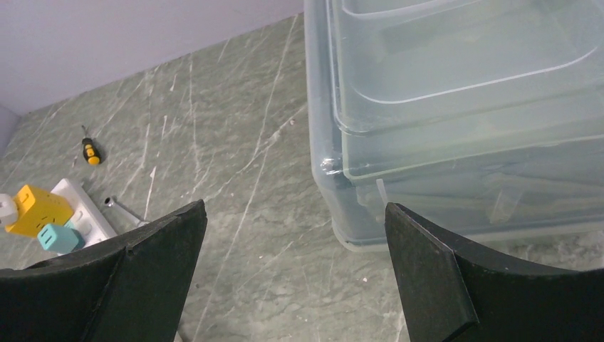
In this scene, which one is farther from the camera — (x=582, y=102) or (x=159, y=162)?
(x=159, y=162)

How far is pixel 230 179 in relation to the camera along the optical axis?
0.47 m

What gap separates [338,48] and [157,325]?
185 mm

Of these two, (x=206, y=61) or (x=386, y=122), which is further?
(x=206, y=61)

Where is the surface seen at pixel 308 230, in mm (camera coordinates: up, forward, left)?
(-76, 388, -1)

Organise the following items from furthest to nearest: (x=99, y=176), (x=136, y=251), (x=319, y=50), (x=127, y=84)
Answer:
(x=127, y=84) → (x=99, y=176) → (x=319, y=50) → (x=136, y=251)

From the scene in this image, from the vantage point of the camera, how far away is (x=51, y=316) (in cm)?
6.1

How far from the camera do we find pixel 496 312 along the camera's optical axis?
0.204 ft

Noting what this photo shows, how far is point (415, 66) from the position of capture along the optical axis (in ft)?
0.60

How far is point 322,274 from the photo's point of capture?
0.36m

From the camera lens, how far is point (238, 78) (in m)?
0.57

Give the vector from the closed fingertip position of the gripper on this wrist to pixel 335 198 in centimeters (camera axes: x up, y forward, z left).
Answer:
(0.1, 3.9, -2.2)

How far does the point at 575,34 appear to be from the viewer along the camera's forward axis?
156mm

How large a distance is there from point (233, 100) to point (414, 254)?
0.49 meters

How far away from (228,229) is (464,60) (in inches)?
13.94

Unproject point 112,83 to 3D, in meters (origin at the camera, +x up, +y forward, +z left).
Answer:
(0.201, 0.717, 0.458)

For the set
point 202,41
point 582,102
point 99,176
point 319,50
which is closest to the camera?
point 582,102

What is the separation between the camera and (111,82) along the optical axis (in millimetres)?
721

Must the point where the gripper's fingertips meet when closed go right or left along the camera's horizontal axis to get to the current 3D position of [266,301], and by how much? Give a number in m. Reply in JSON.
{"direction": "left", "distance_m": 0.043}

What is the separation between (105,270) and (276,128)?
16.31 inches

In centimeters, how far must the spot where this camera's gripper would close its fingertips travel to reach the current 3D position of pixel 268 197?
28.6

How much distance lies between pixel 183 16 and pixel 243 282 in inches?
20.14

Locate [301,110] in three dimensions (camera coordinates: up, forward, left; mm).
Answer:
(93, 483, 9)

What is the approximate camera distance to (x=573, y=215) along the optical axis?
0.20 m

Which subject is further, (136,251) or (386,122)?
(386,122)

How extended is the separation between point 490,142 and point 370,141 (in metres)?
0.06

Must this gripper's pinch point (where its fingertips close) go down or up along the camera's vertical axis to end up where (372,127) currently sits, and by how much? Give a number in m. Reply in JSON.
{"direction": "up", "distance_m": 0.043}
